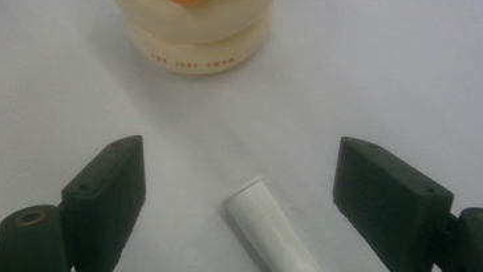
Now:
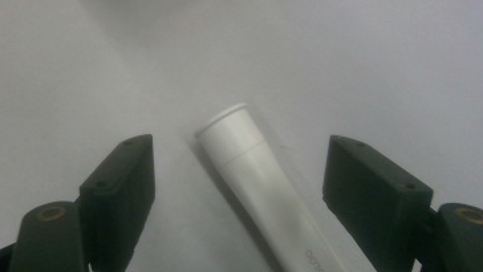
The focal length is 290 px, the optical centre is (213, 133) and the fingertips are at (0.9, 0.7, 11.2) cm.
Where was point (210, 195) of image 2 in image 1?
[235, 251]
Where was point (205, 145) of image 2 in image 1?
[231, 210]
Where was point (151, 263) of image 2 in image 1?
out of view
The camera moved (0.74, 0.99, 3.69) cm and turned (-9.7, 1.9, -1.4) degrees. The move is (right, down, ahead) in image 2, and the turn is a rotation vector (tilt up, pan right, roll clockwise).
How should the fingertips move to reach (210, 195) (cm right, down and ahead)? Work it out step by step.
Same point in image 1: (235, 251)
Lens distortion: small, but the point shifts too little to triangulate reliably
Depth by eye ≈ 13.7 cm
Right of the camera = (x − centre x) × depth ÷ focal length = (210 − 213) × 13.7 ÷ 290 = -0.1 cm
Down from the camera = (y − centre y) × depth ÷ focal length = (195 − 133) × 13.7 ÷ 290 = 2.9 cm
From the fingertips = (right, down, depth) − fingertips = (-0.1, 2.9, 13.7) − (0.9, 0.7, 11.2) = (-1.0, 2.2, 2.5) cm
Between the fingers? no
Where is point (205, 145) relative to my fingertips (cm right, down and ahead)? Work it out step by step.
Same point in image 1: (231, 210)
Lens distortion: small
With the camera's turn undone = (231, 210) rotated by (9.7, -1.9, 1.4) degrees = (220, 159)
Shift in x = 220 − 205 = 15 px
Pixels from centre = 220 − 213 = 7 px
Depth = (focal length × move right − pixels from centre × move ahead) ÷ shift = (290 × 0.74 − 7 × 3.69) ÷ 15 = (214.6 − 25.83) ÷ 15 = 188.77 ÷ 15 = 12.6 cm
Right of the camera = (x − centre x) × depth ÷ focal length = (205 − 213) × 12.6 ÷ 290 = -0.3 cm
Down from the camera = (y − centre y) × depth ÷ focal length = (145 − 133) × 12.6 ÷ 290 = 0.5 cm
From the fingertips = (right, down, depth) − fingertips = (-0.3, 0.5, 12.6) − (0.9, 0.7, 11.2) = (-1.2, -0.2, 1.4) cm
Between the fingers? maybe
